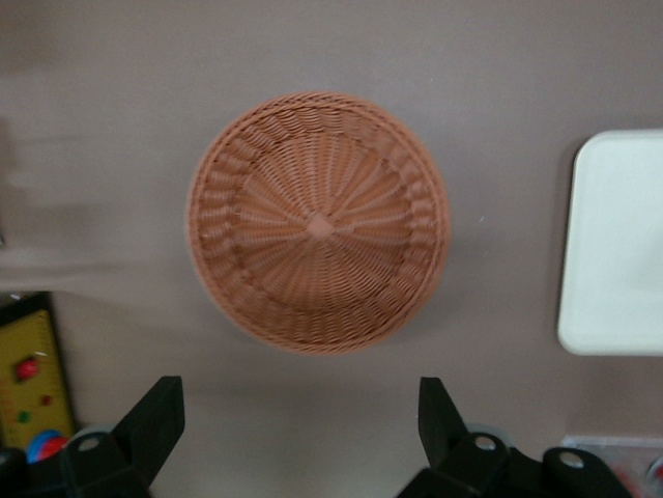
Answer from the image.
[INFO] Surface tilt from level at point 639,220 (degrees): 1
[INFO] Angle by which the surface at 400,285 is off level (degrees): 52
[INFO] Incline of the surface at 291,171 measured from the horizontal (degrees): 1
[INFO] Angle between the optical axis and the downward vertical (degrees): 12
